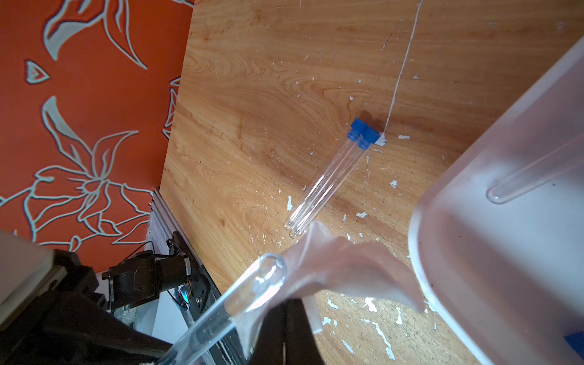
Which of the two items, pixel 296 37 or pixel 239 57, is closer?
pixel 296 37

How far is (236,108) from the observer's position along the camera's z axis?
1.258 feet

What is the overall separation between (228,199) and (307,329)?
0.344 m

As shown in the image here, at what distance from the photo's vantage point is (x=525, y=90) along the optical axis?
148 millimetres

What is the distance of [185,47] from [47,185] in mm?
487

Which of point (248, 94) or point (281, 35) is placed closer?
point (281, 35)

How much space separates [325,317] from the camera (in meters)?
0.247

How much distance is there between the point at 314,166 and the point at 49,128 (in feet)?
2.066

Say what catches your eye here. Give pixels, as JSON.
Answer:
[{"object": "tissue", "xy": [348, 268]}]

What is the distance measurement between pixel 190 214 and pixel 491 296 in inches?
20.30

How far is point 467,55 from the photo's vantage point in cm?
16.9

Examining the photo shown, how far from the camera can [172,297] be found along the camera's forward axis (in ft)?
1.740

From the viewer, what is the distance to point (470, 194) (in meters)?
0.158

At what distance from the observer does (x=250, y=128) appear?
0.354 m

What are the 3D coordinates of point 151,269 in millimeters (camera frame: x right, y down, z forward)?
(-266, 169, 406)

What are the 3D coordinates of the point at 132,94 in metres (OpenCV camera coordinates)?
(-0.415, -0.210, 0.552)

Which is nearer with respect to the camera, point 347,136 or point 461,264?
point 461,264

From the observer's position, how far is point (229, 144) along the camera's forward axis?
0.395 meters
